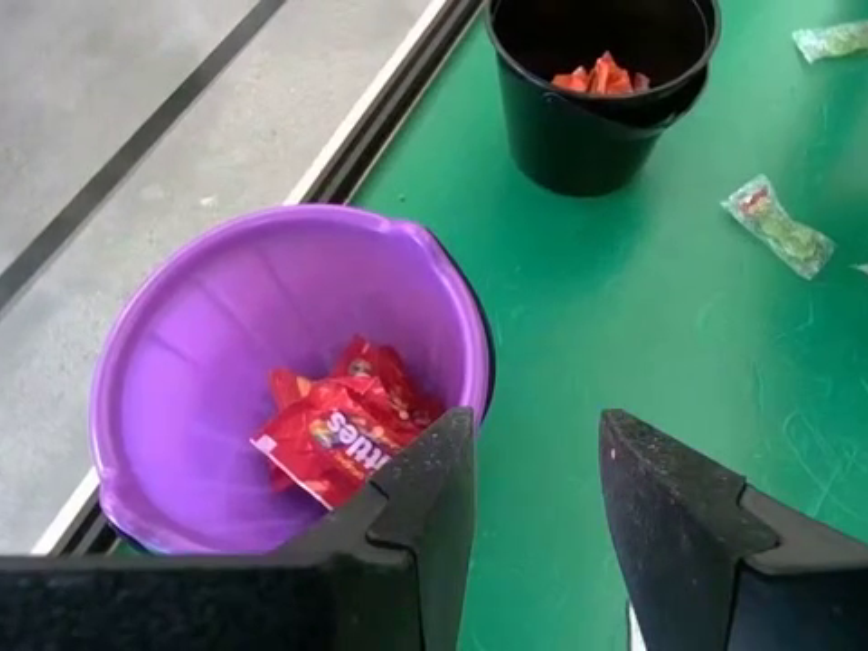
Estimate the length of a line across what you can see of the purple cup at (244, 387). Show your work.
Physical span: about 16.6 cm
Edge pixels: (100, 478), (449, 259)
Span in the image = sqrt((449 - 100)^2 + (478 - 259)^2) = 412 px
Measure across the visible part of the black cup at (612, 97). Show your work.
Physical span: about 12.1 cm
Edge pixels: (503, 97), (697, 97)
Span in the image = 697 - 503 = 194 px
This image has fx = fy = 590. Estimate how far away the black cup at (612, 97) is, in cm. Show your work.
Distance from the camera = focal length * physical span / span in the image = 590 * 12.1 / 194 = 36.8 cm
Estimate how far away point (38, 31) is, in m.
1.77
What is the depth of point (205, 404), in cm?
30.6
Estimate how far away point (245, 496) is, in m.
0.31
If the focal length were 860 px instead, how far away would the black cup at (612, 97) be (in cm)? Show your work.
Distance from the camera = focal length * physical span / span in the image = 860 * 12.1 / 194 = 53.6 cm
